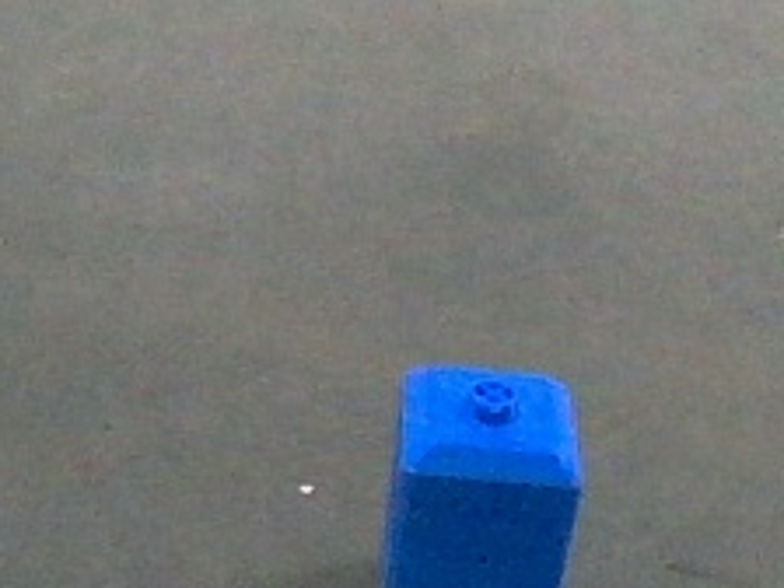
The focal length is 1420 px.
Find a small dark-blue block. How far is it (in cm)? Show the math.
Position in the image: (488, 484)
Edges: (391, 510), (572, 532)
Size in pixels = √((572 − 391)² + (532 − 510)²) = 182 px
True size ≈ 4.5 cm
Depth = focal length × true size / size in pixels = 1420 × 4.5 / 182 = 35.1 cm
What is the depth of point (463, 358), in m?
0.515
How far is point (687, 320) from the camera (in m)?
0.548
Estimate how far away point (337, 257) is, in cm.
58.1
